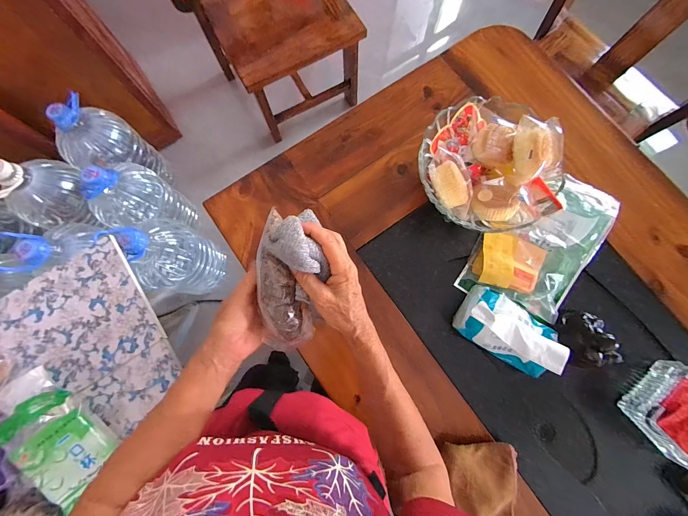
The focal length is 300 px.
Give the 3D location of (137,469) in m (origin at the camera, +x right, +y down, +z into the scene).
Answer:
(-0.211, 0.216, 0.311)

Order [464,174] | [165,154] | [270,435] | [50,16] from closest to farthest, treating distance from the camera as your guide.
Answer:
1. [270,435]
2. [464,174]
3. [50,16]
4. [165,154]

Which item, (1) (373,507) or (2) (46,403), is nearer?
(1) (373,507)

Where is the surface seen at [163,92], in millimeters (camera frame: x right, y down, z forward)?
(-874, -800, 1467)

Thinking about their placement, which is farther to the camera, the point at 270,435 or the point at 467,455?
the point at 467,455

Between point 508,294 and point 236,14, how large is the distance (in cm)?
137.1

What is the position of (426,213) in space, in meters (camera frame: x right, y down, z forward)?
(0.160, -0.086, 0.586)

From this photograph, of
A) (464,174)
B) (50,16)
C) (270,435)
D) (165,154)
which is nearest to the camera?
(270,435)

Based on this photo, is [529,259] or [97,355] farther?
[97,355]

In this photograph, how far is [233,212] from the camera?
580 mm

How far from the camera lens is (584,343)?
0.485 meters

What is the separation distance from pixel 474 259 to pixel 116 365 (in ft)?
2.658

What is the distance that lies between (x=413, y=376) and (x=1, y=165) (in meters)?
1.258

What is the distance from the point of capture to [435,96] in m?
0.620

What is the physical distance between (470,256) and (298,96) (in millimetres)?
1074

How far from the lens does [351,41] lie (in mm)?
1064

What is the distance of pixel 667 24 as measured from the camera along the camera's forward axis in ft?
2.856

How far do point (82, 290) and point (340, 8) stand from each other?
3.917 ft

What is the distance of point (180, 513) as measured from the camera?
0.787ft

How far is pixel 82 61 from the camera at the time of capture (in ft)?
3.130

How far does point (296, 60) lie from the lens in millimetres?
1063

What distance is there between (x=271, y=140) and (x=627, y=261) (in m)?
1.291

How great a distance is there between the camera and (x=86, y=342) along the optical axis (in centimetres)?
70.4
